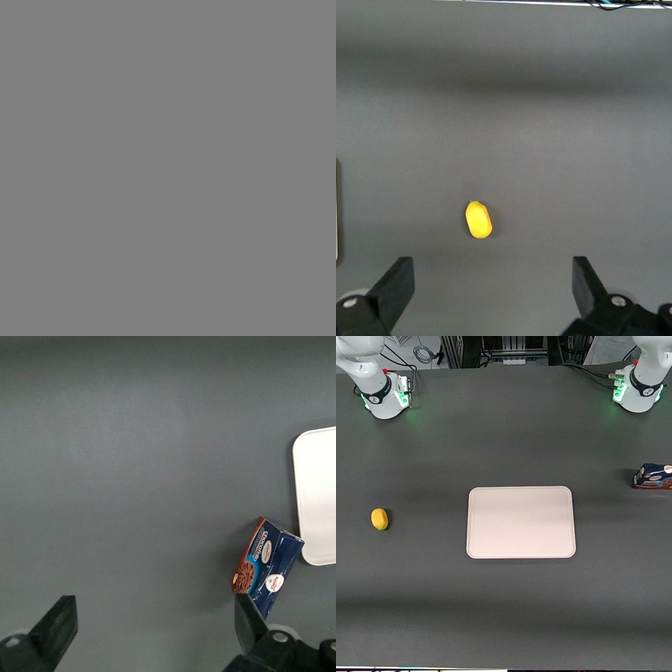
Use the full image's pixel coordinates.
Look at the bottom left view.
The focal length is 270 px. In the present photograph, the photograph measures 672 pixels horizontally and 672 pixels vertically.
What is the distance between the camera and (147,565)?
56.9cm

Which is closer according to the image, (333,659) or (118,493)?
(333,659)

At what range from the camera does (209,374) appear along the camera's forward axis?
1.635 ft

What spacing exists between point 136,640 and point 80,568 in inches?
8.13

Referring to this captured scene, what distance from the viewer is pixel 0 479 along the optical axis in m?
0.543

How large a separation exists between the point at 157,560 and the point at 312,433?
39.1cm

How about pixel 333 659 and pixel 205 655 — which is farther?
pixel 205 655

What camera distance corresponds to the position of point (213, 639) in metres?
0.594

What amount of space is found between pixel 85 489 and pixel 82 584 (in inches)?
8.07

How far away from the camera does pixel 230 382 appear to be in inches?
19.67

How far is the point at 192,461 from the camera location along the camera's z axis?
1.730 ft

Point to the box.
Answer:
(269, 566)

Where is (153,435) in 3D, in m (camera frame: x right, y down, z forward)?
(-0.028, -0.131, 0.520)

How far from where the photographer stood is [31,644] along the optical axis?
10.4 cm

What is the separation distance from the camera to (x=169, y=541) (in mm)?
559

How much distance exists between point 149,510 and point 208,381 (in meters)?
0.269

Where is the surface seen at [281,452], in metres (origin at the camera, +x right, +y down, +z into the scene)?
(0.220, -0.099, 0.520)

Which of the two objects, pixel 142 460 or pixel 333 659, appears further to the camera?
pixel 142 460
